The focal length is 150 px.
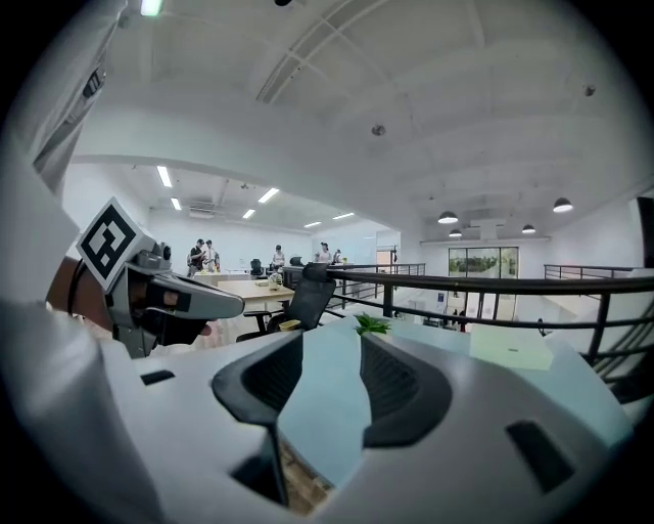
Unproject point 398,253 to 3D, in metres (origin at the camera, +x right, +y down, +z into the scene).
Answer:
(2.578, -0.196, 5.661)

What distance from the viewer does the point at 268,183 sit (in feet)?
6.383

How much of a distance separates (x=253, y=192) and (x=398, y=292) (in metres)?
6.187

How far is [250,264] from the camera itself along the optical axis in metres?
6.964

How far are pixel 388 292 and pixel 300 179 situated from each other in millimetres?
2122

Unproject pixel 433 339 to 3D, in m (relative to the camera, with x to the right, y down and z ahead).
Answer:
(0.479, 0.378, 0.592)

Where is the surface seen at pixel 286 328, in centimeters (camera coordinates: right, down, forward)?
(-34.9, 54.5, 112.1)

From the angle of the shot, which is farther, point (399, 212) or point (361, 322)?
point (399, 212)

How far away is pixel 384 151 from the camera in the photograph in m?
3.105

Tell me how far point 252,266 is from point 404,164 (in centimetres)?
718.6

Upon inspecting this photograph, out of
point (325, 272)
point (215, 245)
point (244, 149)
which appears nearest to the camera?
point (325, 272)

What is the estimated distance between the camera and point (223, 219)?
19.920 ft

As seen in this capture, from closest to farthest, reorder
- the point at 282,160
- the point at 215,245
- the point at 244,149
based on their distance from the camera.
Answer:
1. the point at 244,149
2. the point at 282,160
3. the point at 215,245

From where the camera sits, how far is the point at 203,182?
3.839 metres

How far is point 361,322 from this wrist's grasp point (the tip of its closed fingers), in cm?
46.3

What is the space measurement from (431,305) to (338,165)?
25.375 ft

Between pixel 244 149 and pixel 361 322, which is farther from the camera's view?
pixel 244 149

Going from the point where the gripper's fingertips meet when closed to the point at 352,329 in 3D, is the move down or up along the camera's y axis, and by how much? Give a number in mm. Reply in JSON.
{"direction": "down", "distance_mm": 324}

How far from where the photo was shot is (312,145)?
2.275 metres

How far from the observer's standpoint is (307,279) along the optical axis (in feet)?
4.915

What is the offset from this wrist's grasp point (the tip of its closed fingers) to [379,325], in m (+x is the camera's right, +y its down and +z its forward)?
(0.176, 0.183, 0.393)

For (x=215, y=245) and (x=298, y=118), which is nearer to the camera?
(x=298, y=118)

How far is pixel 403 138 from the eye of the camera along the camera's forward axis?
260.6 centimetres

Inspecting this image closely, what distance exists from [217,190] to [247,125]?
422.3 centimetres

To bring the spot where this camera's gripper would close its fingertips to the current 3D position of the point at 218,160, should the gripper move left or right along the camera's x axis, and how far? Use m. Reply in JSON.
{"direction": "left", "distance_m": 1.317}

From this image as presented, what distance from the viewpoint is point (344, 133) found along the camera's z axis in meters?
2.594

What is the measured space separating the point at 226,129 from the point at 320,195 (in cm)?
172.9
